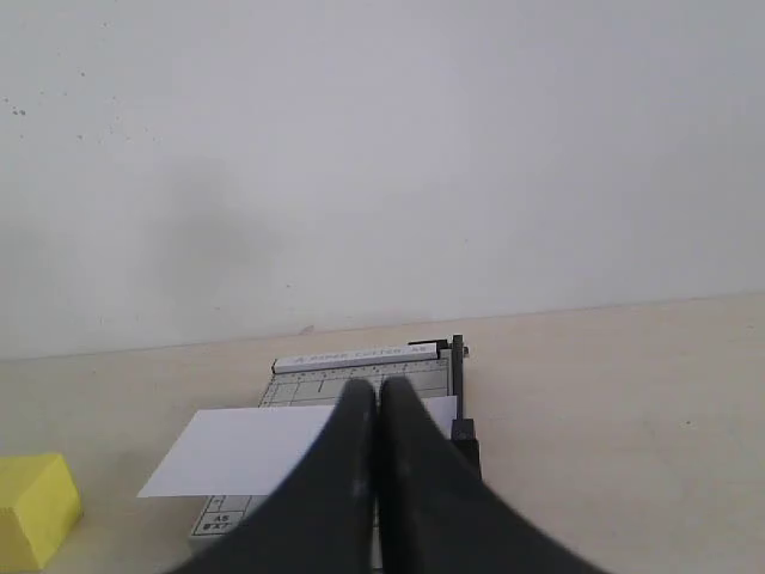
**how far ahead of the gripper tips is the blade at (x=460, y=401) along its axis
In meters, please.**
The blade at (x=460, y=401) is 0.308m ahead.

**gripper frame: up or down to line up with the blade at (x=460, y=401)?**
It's down.

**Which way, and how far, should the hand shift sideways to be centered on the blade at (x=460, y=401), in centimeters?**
For the blade at (x=460, y=401): 6.9cm right.

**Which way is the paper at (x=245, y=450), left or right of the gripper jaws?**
For the paper at (x=245, y=450), it's left.

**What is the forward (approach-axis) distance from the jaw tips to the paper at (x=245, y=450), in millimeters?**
292mm or so.

